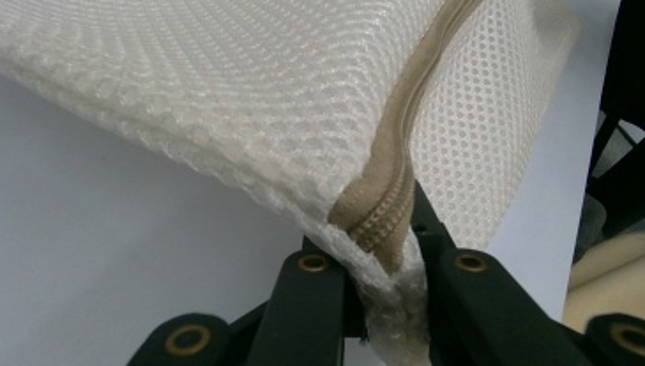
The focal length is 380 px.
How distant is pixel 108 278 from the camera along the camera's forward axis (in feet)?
0.35

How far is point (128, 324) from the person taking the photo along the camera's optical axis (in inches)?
4.07

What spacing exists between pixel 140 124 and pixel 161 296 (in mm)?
51

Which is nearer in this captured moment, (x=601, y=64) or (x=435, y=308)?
(x=435, y=308)

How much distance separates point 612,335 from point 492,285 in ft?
0.06

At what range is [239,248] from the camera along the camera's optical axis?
12.3 centimetres

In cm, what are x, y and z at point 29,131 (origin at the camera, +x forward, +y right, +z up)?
(12.2, -9.2, 1.6)

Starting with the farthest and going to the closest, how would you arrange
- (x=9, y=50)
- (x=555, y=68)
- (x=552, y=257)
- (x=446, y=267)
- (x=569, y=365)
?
(x=555, y=68), (x=552, y=257), (x=9, y=50), (x=446, y=267), (x=569, y=365)

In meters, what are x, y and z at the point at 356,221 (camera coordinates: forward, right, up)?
(0.075, 0.007, -0.008)

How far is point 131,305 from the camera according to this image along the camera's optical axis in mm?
106

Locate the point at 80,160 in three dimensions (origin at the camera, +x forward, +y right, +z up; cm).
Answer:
(12.2, -7.6, 0.7)

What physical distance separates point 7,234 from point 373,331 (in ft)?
0.33

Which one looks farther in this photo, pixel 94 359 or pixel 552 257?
pixel 552 257

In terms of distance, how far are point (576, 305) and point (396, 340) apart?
17.6 cm

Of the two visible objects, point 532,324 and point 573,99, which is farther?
point 573,99

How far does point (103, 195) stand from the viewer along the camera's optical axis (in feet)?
0.39

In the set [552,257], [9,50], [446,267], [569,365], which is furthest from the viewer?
[552,257]

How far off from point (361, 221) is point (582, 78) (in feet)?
0.78

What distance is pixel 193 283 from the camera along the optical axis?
0.375 feet

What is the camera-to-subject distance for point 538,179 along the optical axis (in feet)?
0.60

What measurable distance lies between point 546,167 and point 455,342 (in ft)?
0.52

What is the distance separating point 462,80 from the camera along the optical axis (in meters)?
0.16

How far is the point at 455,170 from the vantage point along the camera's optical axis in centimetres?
14.4
